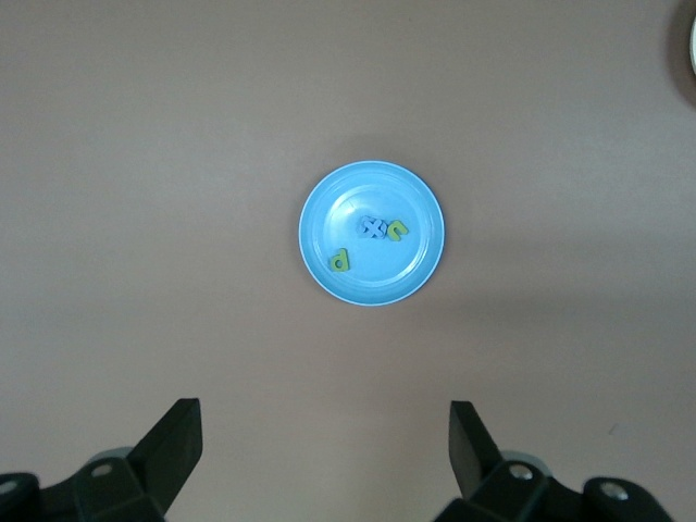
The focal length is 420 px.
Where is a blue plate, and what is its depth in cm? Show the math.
Position in the image: (371, 220)
Endpoints: (299, 233), (444, 233)
Size in the image = 444 - 299 = 145 px
Real size ~ 19.9 cm
Depth = focal length * real size / size in the image = 420 * 19.9 / 145 = 57.6 cm
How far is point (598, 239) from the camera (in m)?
0.58
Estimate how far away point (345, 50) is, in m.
0.57
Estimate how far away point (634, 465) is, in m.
0.62
